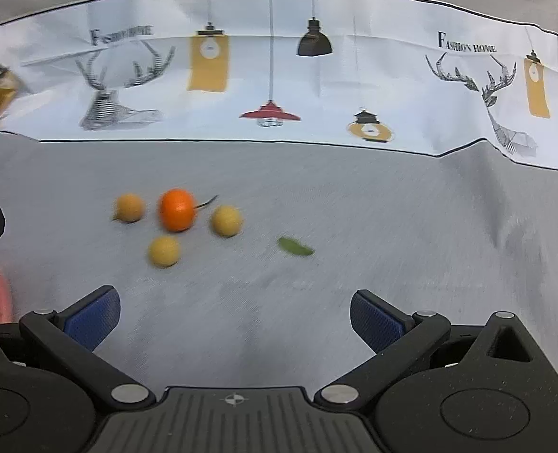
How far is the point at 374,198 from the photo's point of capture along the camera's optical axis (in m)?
0.373

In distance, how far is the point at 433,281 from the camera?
11.70 inches

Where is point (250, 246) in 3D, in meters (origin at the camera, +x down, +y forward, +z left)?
(0.018, 0.318, 0.026)

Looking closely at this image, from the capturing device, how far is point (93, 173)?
1.245ft

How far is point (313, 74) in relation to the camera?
1.716ft

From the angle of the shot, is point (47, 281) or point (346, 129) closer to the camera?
point (47, 281)

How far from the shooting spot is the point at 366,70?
0.522 meters

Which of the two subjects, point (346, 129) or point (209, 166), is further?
point (346, 129)

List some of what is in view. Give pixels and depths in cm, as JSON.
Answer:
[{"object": "orange", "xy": [177, 210], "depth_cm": 31.3}]

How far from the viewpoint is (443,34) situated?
52.5 cm

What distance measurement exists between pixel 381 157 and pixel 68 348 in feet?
1.367

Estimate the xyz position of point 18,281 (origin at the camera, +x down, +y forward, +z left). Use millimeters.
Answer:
(55, 263, 237)

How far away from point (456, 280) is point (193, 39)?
0.500 metres

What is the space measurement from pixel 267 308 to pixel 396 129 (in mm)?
333

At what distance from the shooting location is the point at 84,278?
0.277 metres

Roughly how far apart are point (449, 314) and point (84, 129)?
0.503 metres

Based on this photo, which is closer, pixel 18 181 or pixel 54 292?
pixel 54 292

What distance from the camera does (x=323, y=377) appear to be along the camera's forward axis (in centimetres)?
23.4
